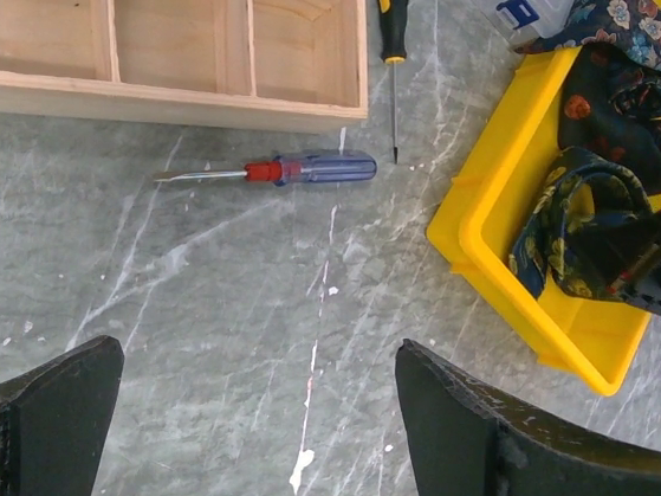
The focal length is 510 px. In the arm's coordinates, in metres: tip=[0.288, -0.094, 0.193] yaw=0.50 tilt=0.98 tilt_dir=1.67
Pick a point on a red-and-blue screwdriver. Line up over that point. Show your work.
Red-and-blue screwdriver: at (310, 166)
Spot straight below the gripper: (118, 310)
Offset right in the picture ≈ 0.121 m
Offset up in the picture ≈ 0.096 m
Picture right, in the arm's axes = (cos(yaw), sin(yaw)) = (cos(0.50), sin(0.50)) = (0.878, 0.479)
Picture up, in the arm's axes = (-sin(yaw), cos(yaw)) = (-0.479, 0.878)
Move = offset right × picture right + offset up × picture up = 0.121 × (0.878, 0.479) + 0.096 × (-0.479, 0.878) = (0.060, 0.142) m
Goal = tip + move = (0.288, -0.094) + (0.060, 0.142) = (0.348, 0.048) m
Length of the move = √(0.060² + 0.142²) = 0.154 m
Lined up to begin with (within 0.02 m)? 0.154 ≥ 0.02, so no
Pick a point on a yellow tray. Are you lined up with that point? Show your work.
Yellow tray: at (492, 195)
Spot straight below the gripper: (118, 310)
Offset right in the picture ≈ 0.246 m
Offset up in the picture ≈ 0.081 m
Picture right, in the arm's axes = (cos(yaw), sin(yaw)) = (cos(0.50), sin(0.50)) = (0.878, 0.479)
Picture up, in the arm's axes = (-sin(yaw), cos(yaw)) = (-0.479, 0.878)
Move = offset right × picture right + offset up × picture up = 0.246 × (0.878, 0.479) + 0.081 × (-0.479, 0.878) = (0.177, 0.189) m
Goal = tip + move = (0.288, -0.094) + (0.177, 0.189) = (0.465, 0.095) m
Length of the move = √(0.177² + 0.189²) = 0.259 m
Lined up (within 0.02 m)? 0.259 ≥ 0.02, so no
